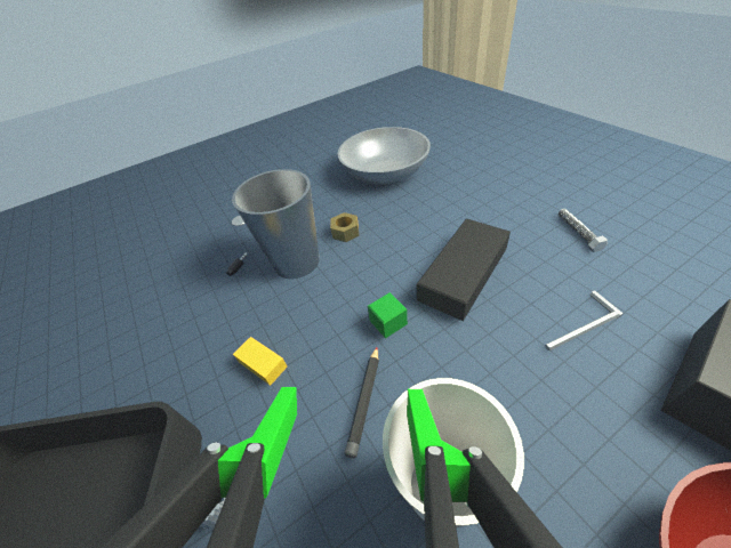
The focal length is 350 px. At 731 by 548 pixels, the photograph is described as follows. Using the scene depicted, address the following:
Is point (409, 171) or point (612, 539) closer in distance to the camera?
point (612, 539)

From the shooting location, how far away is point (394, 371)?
29.7 cm

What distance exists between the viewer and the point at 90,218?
0.52 metres

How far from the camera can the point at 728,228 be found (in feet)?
1.20

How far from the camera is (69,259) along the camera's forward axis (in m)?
0.46

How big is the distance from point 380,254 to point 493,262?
0.12 meters

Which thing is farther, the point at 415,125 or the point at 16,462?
the point at 415,125

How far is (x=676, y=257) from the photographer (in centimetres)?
34.7

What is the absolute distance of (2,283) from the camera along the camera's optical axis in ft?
1.43

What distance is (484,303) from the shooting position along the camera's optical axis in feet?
1.10

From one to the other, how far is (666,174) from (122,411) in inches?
24.59

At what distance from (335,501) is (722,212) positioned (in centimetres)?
48.8

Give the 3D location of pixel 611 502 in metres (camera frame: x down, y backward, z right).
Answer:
(0.143, -0.220, 0.154)

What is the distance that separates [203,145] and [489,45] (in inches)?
50.62

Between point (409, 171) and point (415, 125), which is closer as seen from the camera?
point (409, 171)

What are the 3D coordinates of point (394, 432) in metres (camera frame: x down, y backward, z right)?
(0.085, -0.189, 0.016)

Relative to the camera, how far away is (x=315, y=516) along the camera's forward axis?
0.23m
